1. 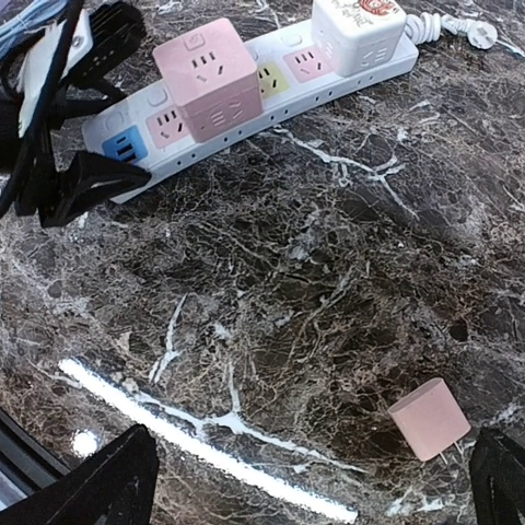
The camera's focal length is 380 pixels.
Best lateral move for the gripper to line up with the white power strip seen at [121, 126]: left.
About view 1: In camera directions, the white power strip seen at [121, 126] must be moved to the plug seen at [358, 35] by 19 centimeters to the right, 5 centimeters up and 4 centimeters back.
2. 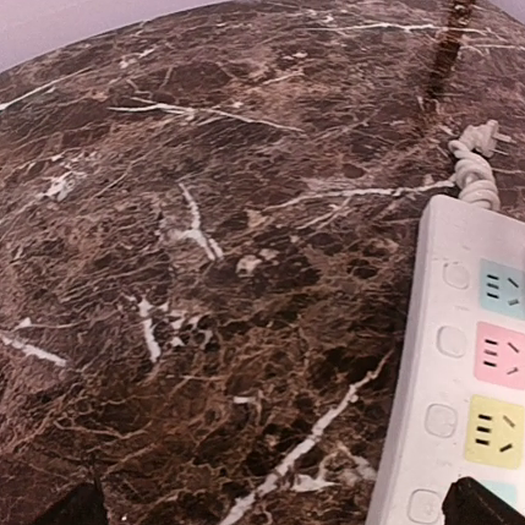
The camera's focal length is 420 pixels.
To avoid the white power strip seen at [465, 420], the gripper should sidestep left.
